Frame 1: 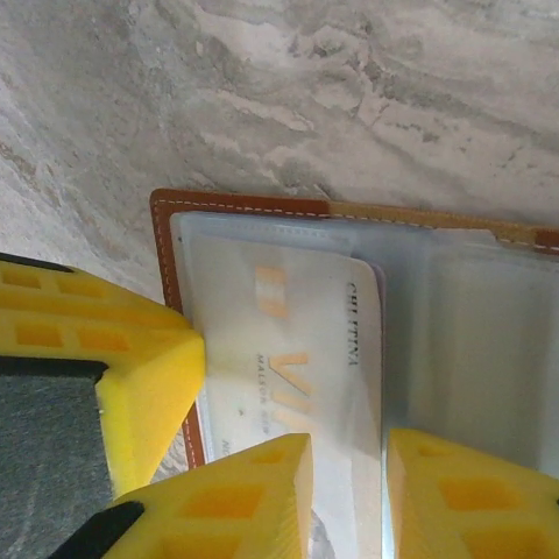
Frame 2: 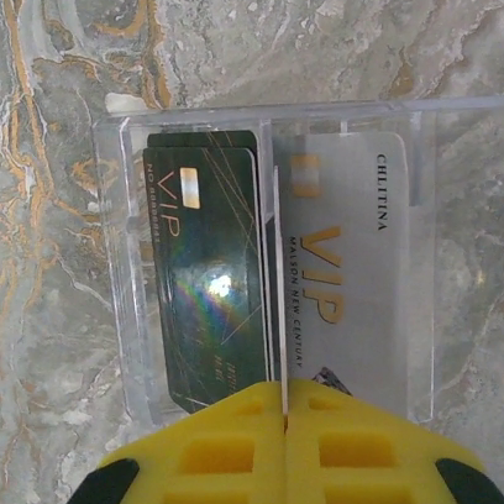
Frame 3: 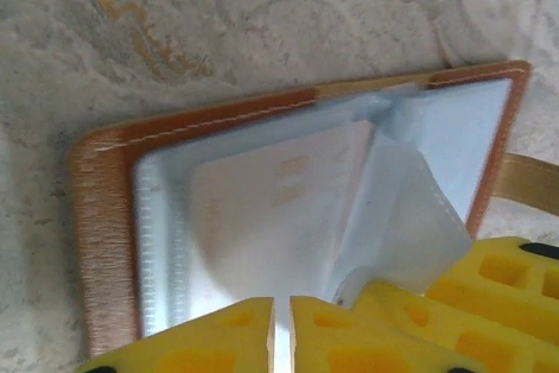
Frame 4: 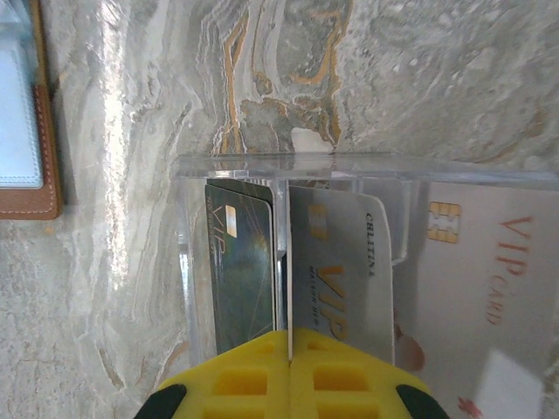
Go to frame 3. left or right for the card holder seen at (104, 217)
Left!
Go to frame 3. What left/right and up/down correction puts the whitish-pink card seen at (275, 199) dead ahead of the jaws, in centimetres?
Shift it 0.1 cm to the left and 0.9 cm up.
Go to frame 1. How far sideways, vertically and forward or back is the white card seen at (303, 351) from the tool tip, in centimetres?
Roughly 1.0 cm to the left, 1.4 cm up and 1.6 cm forward.
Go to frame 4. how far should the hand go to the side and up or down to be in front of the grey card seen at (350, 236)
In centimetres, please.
Jog 1.9 cm to the right and 2.3 cm up.
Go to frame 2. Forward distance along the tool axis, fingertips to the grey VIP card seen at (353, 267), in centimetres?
3.3 cm.
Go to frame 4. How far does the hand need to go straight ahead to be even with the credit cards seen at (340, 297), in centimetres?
Roughly 1.3 cm.
